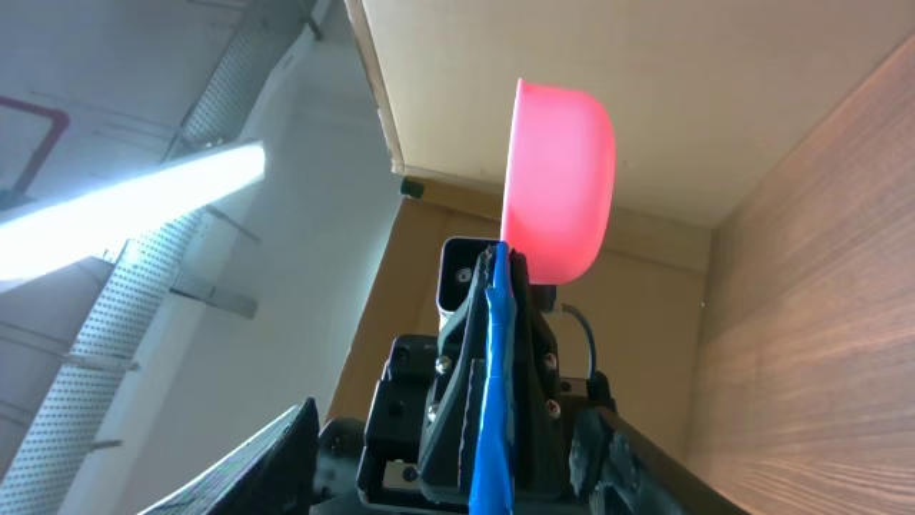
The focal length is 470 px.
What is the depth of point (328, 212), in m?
2.390
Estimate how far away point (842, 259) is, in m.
0.573
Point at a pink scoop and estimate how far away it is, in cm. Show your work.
Location: (561, 148)
Edges: (548, 284), (569, 91)
Apparent size = √((569 - 548)² + (284 - 91)²) = 194 px
Real size ≈ 6.7 cm
Depth = focal length × real size / apparent size = 470 × 6.7 / 194 = 16.2 cm
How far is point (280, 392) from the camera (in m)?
2.127
